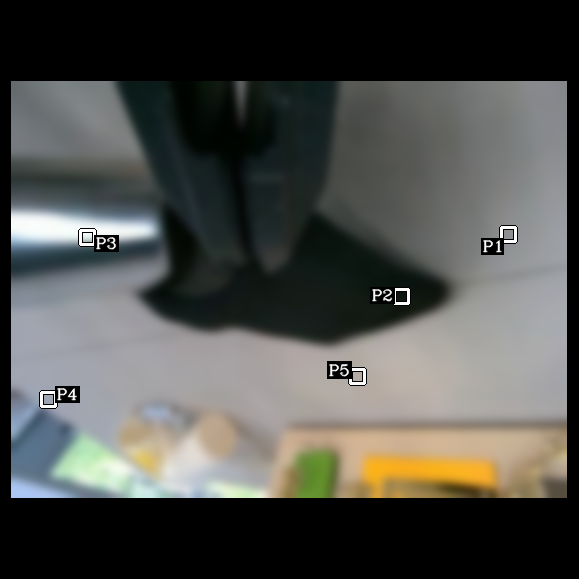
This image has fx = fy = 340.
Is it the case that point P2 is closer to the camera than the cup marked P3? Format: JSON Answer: {"answer": false}
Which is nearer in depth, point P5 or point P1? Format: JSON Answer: {"answer": "point P1"}
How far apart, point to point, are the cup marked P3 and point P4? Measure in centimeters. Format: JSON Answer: {"answer_cm": 57.1}
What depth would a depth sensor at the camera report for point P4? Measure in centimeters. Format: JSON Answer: {"answer_cm": 53.0}
